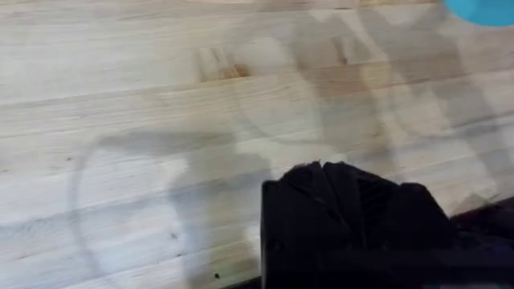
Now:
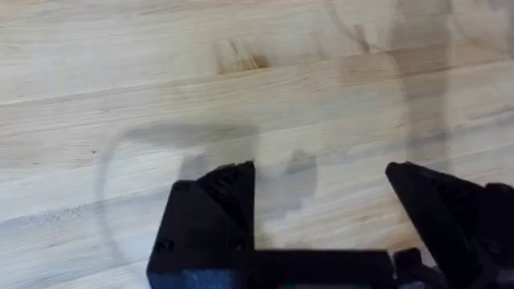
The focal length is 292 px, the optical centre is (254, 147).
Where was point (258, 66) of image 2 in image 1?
[239, 74]
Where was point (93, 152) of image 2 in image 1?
[68, 159]
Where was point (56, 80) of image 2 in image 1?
[29, 85]
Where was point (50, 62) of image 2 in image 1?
[24, 65]
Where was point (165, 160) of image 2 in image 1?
[144, 168]
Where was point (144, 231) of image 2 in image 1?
[122, 241]
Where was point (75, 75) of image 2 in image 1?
[50, 79]
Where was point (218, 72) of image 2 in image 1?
[200, 80]
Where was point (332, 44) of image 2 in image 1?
[311, 55]
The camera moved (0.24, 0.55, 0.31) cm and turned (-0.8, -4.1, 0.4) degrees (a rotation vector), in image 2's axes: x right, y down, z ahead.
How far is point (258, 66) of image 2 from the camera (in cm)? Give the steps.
Same point in image 1: (239, 74)
Lens distortion: small
With the camera's turn undone = (239, 74) rotated by (0.8, 4.1, -0.4) degrees = (259, 70)
Parallax in y = 70 - 66 = 4 px, too small to triangulate
Depth by eye ~ 41.8 cm
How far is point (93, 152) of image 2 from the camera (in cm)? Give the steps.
Same point in image 1: (68, 159)
Lens distortion: small
With the camera's turn undone = (68, 159) rotated by (0.8, 4.1, -0.4) degrees = (96, 156)
Parallax in y = 156 - 152 = 4 px, too small to triangulate
Depth by eye ~ 37.4 cm
